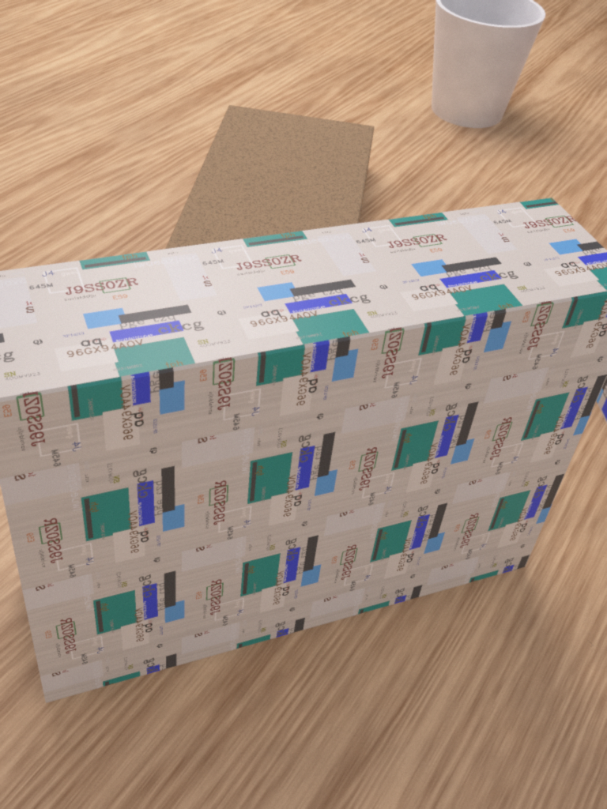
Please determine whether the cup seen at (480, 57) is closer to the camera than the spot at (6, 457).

No.

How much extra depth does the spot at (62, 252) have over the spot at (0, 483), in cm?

About 29.2 cm.

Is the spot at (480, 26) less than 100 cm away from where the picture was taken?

Yes.

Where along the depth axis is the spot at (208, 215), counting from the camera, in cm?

About 52.8 cm.

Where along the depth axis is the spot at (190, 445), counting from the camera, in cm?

About 27.0 cm.

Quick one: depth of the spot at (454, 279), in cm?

About 29.0 cm.

